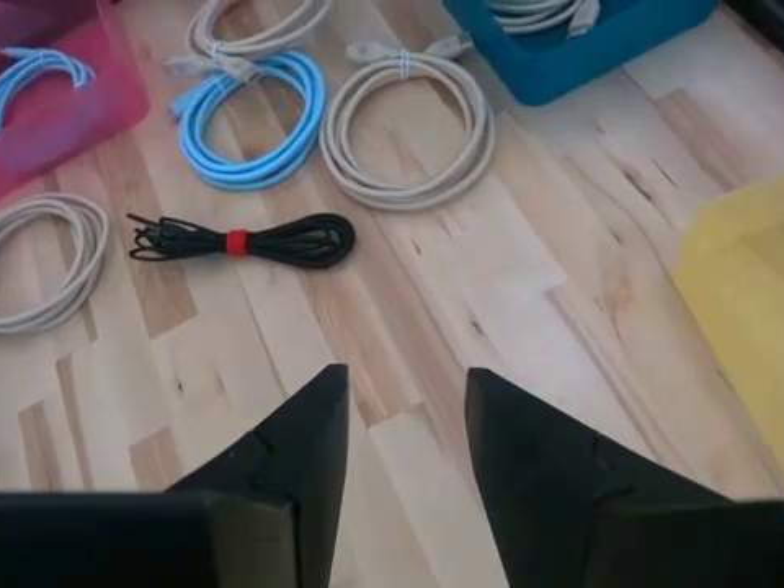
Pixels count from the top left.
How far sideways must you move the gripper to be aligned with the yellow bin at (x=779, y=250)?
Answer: 26.6 centimeters to the right
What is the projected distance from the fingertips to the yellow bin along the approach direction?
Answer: 23.8 centimeters
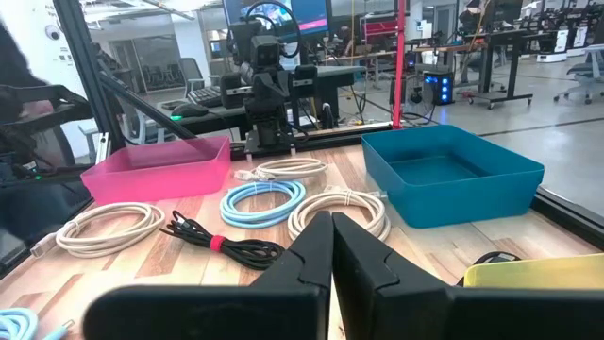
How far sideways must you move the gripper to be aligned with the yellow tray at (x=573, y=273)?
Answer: 20.7 centimeters to the right
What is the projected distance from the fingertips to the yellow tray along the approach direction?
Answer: 10.4 centimeters
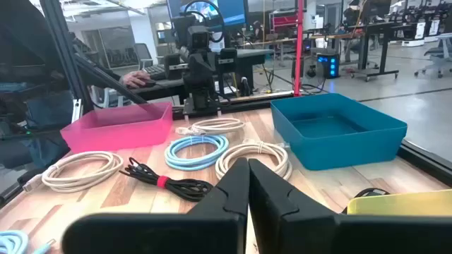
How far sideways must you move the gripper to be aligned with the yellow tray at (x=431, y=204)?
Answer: 20.9 centimeters to the right
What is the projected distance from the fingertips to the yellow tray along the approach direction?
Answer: 10.4 centimeters
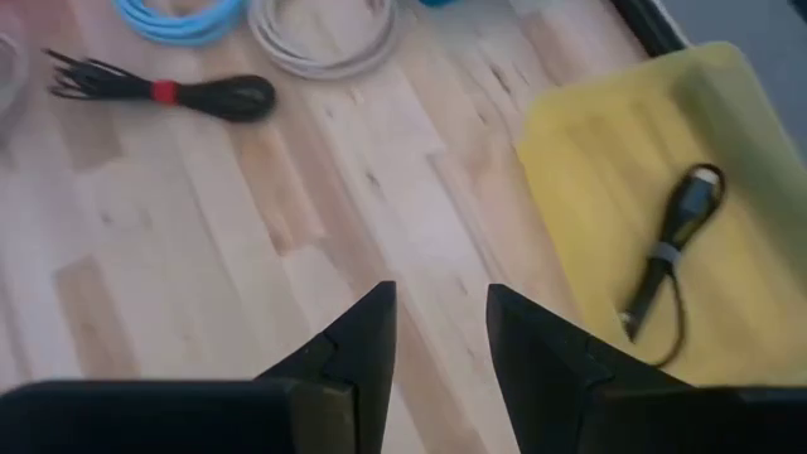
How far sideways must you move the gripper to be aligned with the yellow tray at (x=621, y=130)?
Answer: 19.4 centimeters to the right
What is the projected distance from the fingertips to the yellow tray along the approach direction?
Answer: 29.7 centimeters
